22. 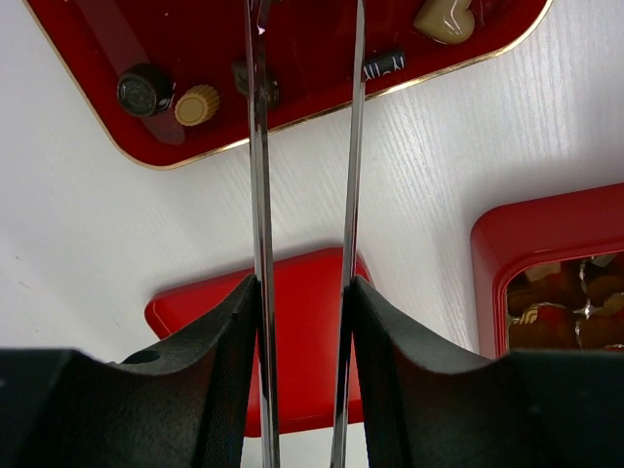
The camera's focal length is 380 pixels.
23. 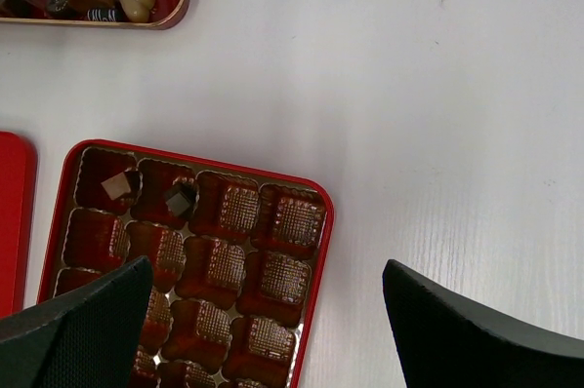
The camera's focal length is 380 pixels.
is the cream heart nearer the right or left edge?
Left.
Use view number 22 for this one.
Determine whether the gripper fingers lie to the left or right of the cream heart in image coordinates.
Left.
